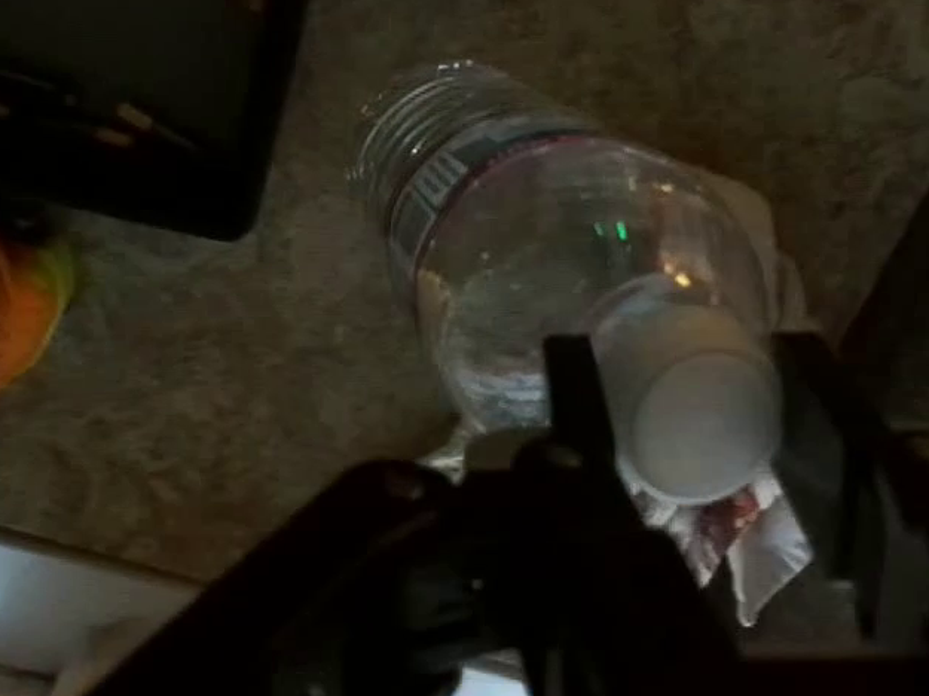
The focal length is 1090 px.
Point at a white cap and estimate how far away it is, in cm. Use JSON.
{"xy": [694, 400], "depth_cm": 16.0}
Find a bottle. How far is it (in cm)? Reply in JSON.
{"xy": [562, 237], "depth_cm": 19.1}
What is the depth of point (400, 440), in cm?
52.6
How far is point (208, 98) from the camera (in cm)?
44.9
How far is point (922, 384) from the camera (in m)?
0.472
